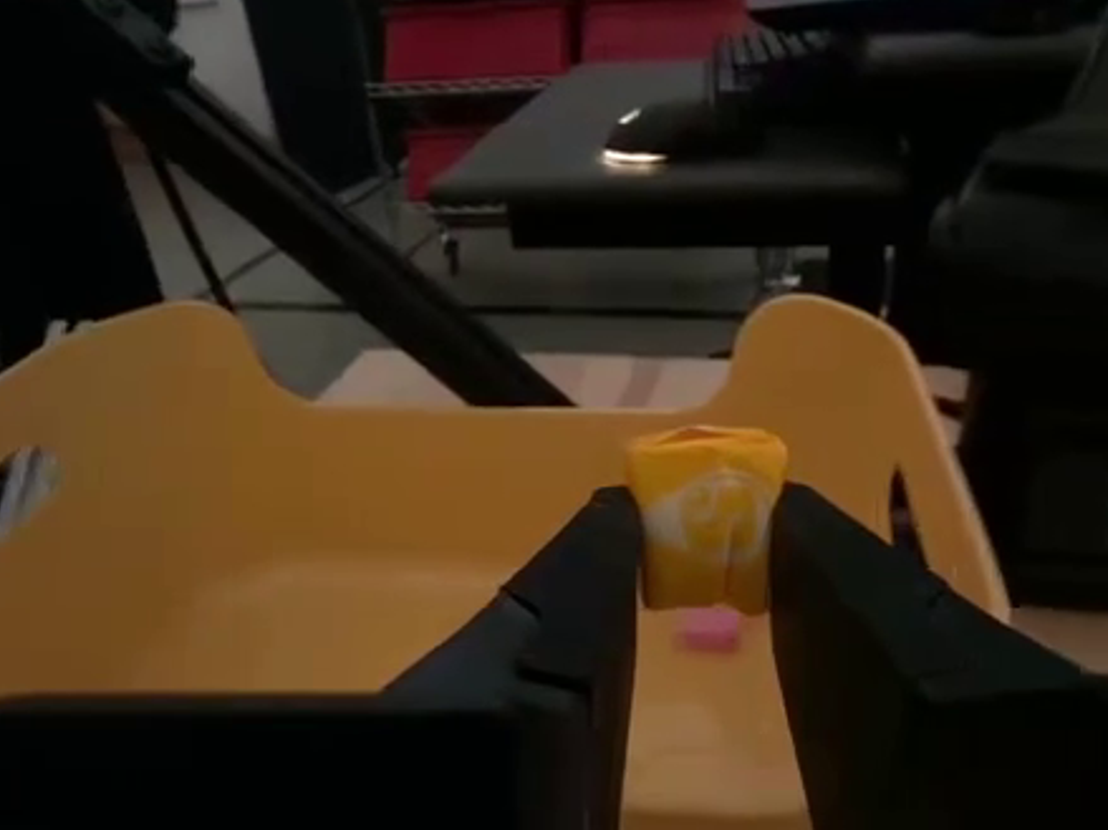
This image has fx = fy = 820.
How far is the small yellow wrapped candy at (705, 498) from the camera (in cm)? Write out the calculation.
True span ≈ 2.1 cm
Opposite edges: (700, 606), (709, 427)
Span in the image = √((709 - 700)² + (606 - 427)²) = 179 px
Distance = focal length × true span / span in the image = 820 × 2.1 / 179 = 9.6 cm
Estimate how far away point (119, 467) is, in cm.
27.9
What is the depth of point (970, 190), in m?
0.254
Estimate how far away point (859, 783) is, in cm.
7.0
